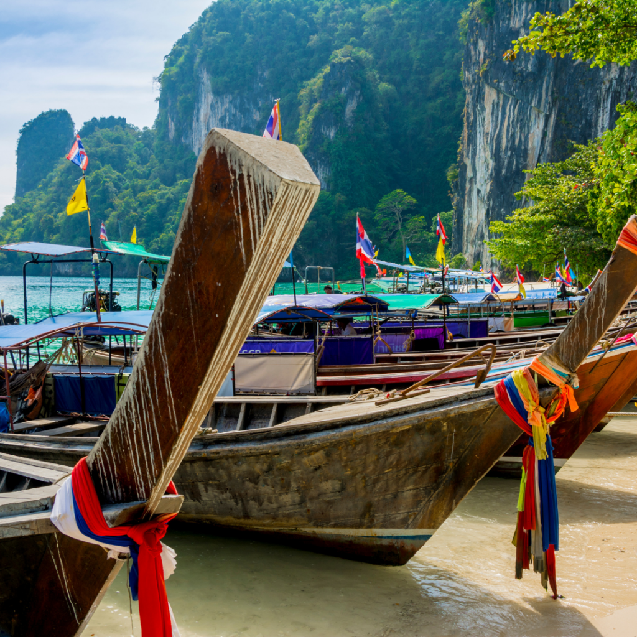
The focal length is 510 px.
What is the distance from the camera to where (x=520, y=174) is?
37.6m

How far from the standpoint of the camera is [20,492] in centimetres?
234

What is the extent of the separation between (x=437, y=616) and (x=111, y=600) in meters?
2.69

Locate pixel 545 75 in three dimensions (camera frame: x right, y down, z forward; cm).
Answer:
(1527, -1636, 3462)

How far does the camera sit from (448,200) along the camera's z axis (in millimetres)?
71625

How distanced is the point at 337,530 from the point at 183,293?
3.79 meters

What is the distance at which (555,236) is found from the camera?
18375 millimetres

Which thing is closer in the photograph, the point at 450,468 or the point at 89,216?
the point at 450,468

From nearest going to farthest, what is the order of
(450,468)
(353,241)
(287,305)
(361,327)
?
(450,468) < (287,305) < (361,327) < (353,241)

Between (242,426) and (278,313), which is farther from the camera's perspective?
(278,313)

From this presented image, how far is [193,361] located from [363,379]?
6.30m

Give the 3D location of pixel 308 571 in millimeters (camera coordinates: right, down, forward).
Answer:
(-85, 2244, 4551)

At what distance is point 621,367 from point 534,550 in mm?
3290

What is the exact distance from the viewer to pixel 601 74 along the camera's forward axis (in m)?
27.4

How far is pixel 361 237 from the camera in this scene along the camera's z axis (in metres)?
11.8

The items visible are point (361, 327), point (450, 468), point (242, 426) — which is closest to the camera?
point (450, 468)

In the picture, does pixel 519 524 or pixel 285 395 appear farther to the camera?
pixel 285 395

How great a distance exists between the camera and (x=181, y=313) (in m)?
1.24

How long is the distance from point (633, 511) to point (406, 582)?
3138 mm

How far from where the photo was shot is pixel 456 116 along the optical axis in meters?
71.4

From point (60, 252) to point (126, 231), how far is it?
6759 cm

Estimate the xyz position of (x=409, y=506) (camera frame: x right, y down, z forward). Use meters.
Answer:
(0.75, 1.54, 4.23)

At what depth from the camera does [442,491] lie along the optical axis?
4.16m
